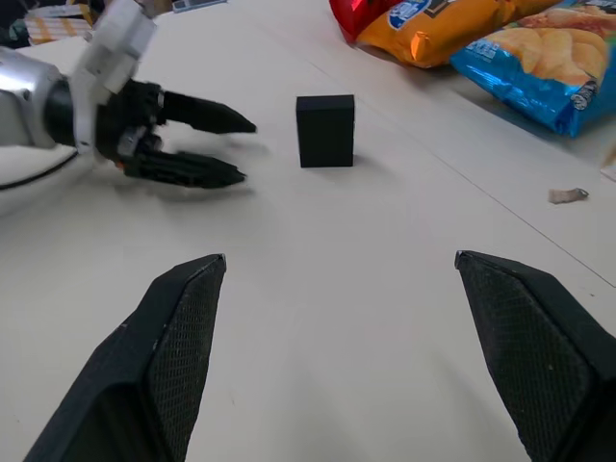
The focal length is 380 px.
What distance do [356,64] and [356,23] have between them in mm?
57

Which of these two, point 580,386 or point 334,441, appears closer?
point 580,386

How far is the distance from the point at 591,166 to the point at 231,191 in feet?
0.94

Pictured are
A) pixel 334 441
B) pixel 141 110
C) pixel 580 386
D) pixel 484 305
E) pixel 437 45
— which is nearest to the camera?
pixel 580 386

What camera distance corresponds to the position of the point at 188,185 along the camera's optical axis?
286 millimetres

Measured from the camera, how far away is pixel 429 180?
0.30 metres

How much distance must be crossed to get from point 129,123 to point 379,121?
0.707ft

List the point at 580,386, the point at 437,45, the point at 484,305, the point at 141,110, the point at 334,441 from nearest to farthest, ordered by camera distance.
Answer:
the point at 580,386 < the point at 484,305 < the point at 334,441 < the point at 141,110 < the point at 437,45

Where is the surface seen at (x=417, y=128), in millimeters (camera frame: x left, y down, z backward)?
(-104, -93, -346)

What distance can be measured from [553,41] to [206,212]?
1.004ft

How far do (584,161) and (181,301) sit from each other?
13.67 inches

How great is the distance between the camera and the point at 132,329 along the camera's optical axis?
0.212 feet

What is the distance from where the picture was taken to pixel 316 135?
0.955 ft

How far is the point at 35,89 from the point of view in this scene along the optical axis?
25.2 cm

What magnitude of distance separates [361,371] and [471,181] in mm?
181

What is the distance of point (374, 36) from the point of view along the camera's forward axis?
17.03 inches

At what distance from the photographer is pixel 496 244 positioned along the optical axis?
248mm

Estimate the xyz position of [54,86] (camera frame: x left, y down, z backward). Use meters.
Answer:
(0.173, -0.100, -0.261)

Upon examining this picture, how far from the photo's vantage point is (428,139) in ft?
1.10

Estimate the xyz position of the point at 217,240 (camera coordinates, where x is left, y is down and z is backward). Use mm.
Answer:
(60, 6, -263)

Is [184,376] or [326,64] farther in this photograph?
[326,64]

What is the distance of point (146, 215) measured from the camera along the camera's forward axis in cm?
28.2

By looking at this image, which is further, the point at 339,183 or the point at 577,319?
the point at 339,183
